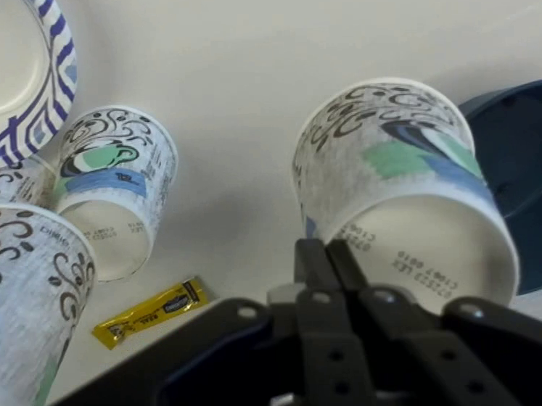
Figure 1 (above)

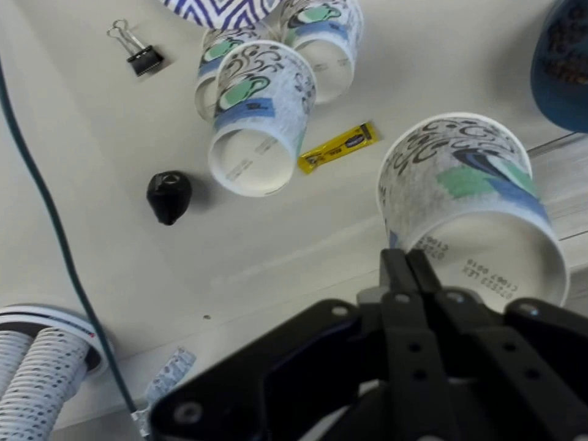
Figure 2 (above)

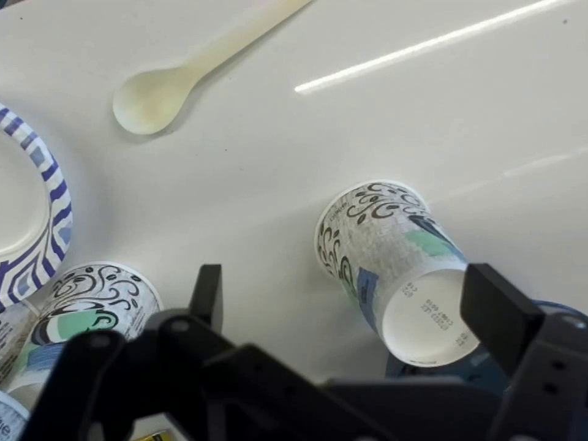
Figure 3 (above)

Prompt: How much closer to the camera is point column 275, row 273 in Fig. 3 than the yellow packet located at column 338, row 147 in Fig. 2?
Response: 223 millimeters.

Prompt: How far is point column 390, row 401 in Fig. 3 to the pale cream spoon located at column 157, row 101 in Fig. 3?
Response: 244 millimeters.

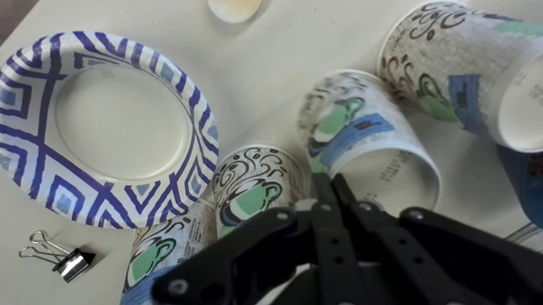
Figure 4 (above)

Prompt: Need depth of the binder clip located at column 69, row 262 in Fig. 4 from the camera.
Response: 297 millimeters.

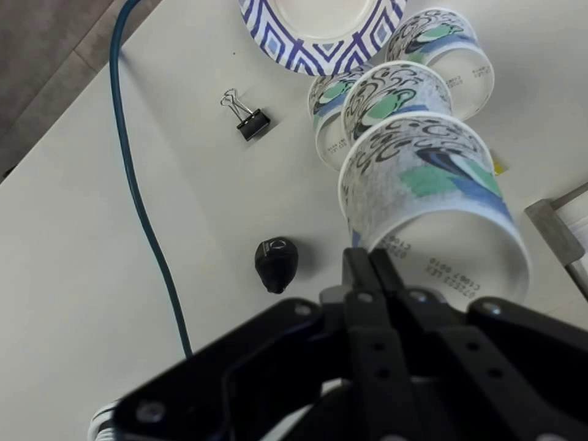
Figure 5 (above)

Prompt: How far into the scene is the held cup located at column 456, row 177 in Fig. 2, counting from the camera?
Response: 177 millimeters.

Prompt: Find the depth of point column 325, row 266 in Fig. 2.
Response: 732 millimeters.

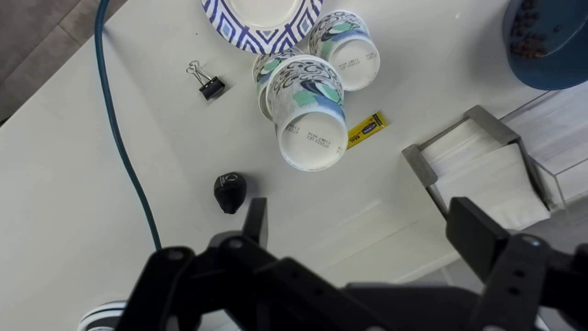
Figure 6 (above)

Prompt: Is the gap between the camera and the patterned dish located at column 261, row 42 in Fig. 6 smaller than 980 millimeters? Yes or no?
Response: Yes.

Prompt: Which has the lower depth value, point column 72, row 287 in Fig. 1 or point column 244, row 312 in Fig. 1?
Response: Point column 244, row 312 in Fig. 1.

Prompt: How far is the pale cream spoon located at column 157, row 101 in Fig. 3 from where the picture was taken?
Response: 281 millimeters.

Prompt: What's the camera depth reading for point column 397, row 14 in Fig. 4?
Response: 237 millimeters.

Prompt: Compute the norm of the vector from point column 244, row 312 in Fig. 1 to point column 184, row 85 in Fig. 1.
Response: 285 millimeters.

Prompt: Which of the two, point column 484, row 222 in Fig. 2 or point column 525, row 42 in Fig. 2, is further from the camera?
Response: Point column 525, row 42 in Fig. 2.

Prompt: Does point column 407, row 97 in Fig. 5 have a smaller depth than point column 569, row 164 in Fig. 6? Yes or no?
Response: Yes.

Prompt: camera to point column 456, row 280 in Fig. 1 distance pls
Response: 186 millimeters.

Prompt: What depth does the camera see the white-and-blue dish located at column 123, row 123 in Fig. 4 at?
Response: 248 millimeters.

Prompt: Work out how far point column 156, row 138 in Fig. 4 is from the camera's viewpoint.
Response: 257 millimeters.

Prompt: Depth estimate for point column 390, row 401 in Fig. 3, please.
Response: 92 millimeters.

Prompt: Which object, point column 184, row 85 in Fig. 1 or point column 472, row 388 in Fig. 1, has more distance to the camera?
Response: Point column 184, row 85 in Fig. 1.

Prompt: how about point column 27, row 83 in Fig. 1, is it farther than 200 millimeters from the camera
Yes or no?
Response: Yes.

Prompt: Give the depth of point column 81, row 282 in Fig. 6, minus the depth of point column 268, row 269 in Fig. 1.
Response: 244 millimeters.

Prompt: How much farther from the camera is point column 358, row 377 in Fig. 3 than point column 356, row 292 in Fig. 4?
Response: 318 millimeters.

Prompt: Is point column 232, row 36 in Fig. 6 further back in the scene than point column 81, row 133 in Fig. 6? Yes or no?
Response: No.

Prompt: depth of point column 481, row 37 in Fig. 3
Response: 301 millimeters.

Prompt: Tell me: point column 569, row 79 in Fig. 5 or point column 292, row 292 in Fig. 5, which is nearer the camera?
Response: Point column 569, row 79 in Fig. 5.

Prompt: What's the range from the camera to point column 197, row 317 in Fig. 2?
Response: 851 millimeters.

